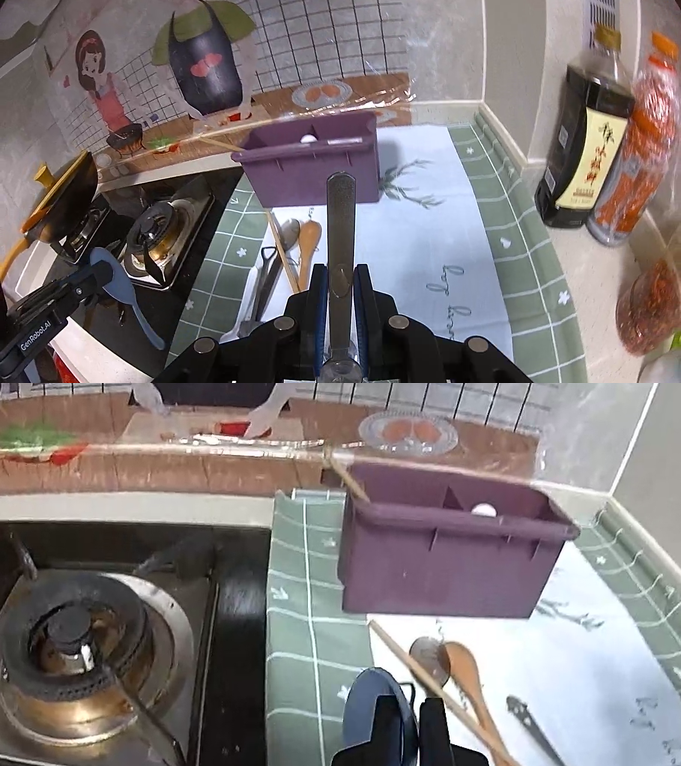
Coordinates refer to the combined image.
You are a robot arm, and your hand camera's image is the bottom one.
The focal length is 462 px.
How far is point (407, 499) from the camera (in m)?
0.41
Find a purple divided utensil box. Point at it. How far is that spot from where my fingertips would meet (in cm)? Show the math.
Where the fingertips would meet: pixel (405, 707), depth ≈ 13.1 cm
Purple divided utensil box: pixel (449, 553), depth ≈ 36.7 cm
Ahead = object depth − fingertip depth = 36.7 − 13.1 = 23.6 cm
Right of the fingertips ≈ 3.4 cm
Down from the fingertips ≈ -6.2 cm
Distance = √(ahead² + right² + down²) = √(23.6² + 3.4² + (-6.2)²) = 24.6 cm
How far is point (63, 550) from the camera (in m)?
0.35
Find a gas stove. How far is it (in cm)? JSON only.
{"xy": [76, 672], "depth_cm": 24.3}
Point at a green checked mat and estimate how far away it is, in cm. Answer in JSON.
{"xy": [315, 679], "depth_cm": 31.8}
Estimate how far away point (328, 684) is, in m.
0.32
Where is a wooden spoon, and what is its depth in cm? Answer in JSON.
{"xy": [475, 688], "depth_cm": 35.2}
